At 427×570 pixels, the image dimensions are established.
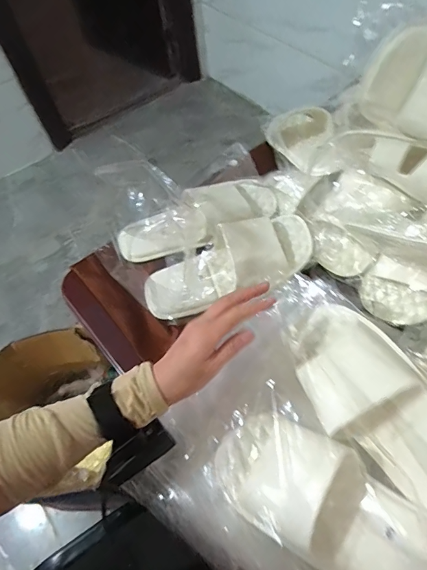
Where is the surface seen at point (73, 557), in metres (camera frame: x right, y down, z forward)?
(-0.255, 0.499, 0.720)

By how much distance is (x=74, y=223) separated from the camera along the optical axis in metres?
1.669

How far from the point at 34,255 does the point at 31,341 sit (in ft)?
2.524

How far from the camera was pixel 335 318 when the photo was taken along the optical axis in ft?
1.512

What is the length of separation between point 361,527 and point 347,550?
24 mm

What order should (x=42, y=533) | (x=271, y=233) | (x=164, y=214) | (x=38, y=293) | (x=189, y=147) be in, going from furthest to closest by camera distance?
(x=189, y=147), (x=38, y=293), (x=42, y=533), (x=164, y=214), (x=271, y=233)

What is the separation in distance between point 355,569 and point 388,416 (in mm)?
147

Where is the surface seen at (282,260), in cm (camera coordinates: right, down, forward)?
(9.6, -3.5, 52.9)

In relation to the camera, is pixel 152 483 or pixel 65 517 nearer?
pixel 152 483

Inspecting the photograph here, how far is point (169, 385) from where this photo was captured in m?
0.390

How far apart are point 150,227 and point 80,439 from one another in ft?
1.006

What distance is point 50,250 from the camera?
1640 mm

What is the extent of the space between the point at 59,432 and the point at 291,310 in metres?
0.300

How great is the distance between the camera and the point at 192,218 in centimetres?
59.0

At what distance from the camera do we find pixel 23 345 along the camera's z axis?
978 mm

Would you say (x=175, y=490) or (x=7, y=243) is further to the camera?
(x=7, y=243)

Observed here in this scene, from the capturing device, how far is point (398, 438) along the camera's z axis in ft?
1.317

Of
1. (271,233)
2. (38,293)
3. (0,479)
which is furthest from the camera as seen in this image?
(38,293)

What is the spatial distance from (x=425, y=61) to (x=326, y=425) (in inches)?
15.29

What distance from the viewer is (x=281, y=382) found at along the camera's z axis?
44.7 cm

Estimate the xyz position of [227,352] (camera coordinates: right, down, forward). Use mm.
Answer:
(15, 70, 404)

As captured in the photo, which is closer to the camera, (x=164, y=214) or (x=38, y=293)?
(x=164, y=214)

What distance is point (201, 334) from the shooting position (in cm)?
39.6
